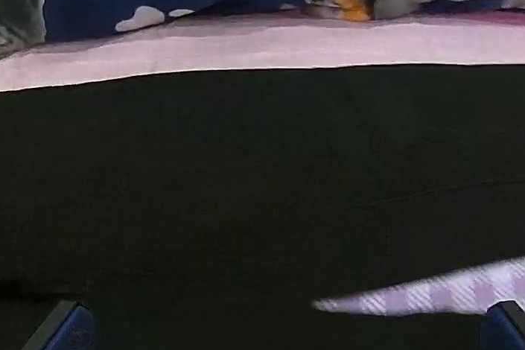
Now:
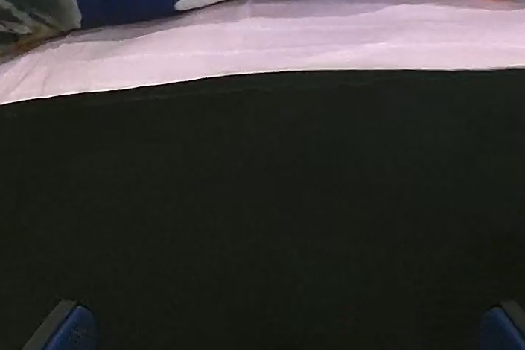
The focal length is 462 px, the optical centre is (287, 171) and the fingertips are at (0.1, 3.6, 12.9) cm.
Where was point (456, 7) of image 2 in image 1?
[328, 27]
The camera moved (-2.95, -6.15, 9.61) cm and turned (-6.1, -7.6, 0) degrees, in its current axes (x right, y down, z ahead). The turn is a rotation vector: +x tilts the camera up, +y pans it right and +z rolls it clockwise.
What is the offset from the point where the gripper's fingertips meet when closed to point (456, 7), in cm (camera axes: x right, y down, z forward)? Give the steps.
In image 1: (328, 27)
Lens distortion: too large to triangulate
Depth ≈ 28.1 cm
Right of the camera ≈ 11.4 cm
Down from the camera ≈ -11.0 cm
From the fingertips = (right, down, depth) - fingertips = (11.4, -11.0, 28.1) - (0.1, 3.6, 12.9) = (11.3, -14.6, 15.2) cm
Would the fingertips close on that exact spot? no
